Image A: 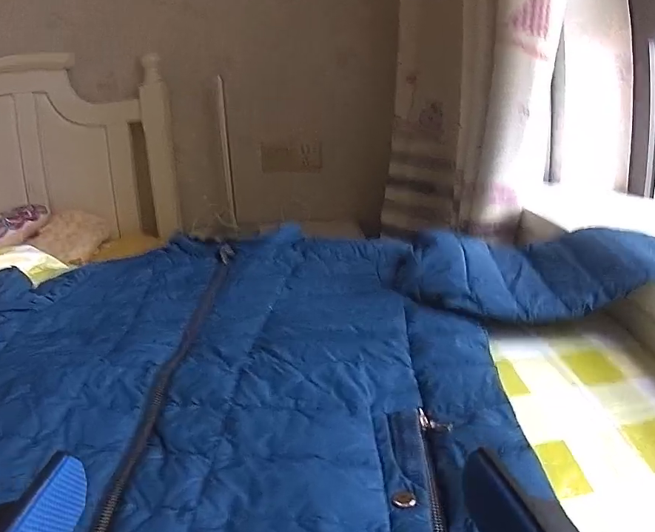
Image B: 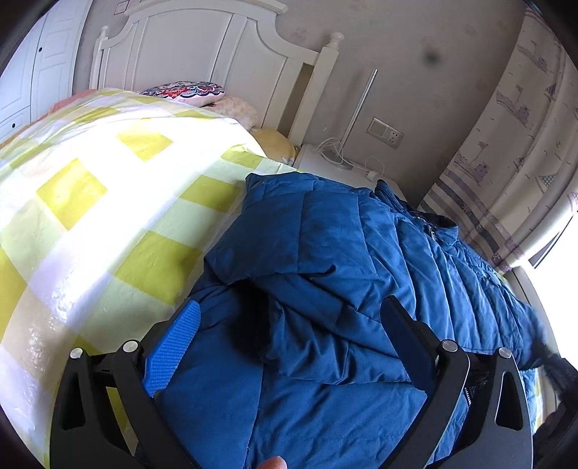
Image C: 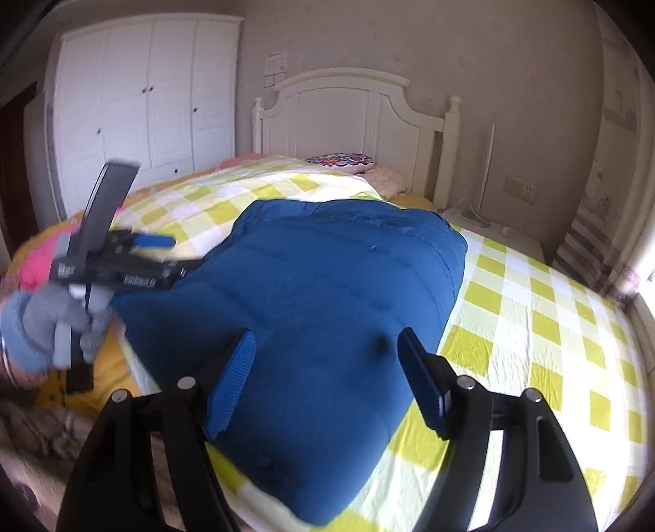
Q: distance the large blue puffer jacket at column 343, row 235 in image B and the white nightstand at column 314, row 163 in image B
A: 0.72m
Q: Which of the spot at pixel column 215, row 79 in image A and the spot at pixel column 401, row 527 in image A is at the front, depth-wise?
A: the spot at pixel column 401, row 527 in image A
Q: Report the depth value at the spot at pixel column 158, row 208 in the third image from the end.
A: 1.30m
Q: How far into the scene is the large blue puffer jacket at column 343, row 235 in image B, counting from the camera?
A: 0.14m
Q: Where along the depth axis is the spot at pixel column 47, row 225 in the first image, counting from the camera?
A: 1.14m
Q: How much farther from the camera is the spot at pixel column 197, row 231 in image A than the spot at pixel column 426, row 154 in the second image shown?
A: 0.43m
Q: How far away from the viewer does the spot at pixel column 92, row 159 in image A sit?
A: 1.24m
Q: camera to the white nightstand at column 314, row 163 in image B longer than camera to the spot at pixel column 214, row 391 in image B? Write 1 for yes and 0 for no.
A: 1
